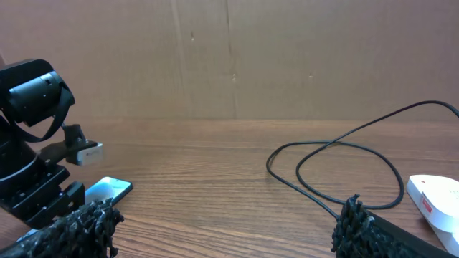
how far sideways is the white adapter at 432,189 from the tool tip
26.1 cm to the right to line up with the white adapter at 432,189.
Would the gripper still be short of the white adapter at 432,189 after advancing 10 cm in the direction it points? (yes/no)
yes
